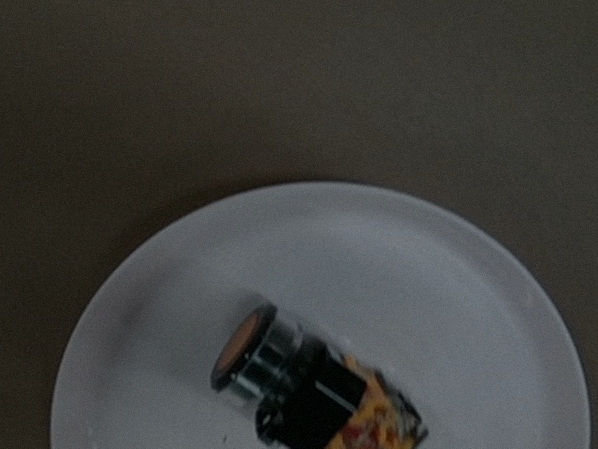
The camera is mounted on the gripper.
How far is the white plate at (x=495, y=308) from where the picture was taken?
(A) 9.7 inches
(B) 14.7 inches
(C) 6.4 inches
A
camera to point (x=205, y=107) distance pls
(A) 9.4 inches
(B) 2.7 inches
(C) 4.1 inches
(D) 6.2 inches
A
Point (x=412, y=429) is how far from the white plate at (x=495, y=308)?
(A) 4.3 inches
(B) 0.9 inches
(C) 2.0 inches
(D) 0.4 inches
C
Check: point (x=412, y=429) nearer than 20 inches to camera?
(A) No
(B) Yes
B
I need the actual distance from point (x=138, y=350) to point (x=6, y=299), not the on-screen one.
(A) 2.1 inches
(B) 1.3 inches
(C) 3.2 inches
A
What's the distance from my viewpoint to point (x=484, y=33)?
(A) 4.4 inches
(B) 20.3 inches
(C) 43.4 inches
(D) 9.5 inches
D
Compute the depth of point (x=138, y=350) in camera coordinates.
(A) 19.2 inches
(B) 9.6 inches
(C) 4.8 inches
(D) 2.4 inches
B
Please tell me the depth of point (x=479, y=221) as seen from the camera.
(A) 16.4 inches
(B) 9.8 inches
B
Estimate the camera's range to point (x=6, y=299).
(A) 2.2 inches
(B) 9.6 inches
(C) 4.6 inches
B
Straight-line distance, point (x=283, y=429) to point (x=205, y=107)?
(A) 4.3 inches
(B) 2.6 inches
A
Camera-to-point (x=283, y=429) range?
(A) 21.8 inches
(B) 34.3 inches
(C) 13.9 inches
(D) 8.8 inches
D
